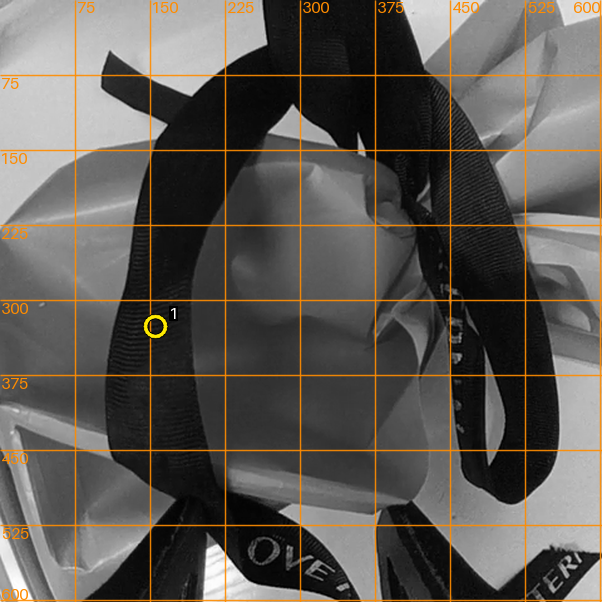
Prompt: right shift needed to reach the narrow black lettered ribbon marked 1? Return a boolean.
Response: False

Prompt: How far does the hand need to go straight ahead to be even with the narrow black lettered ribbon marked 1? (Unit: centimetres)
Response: Something like 1.2 cm.

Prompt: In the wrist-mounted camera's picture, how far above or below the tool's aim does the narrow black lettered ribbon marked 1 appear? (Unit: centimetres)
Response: About 4.6 cm up.

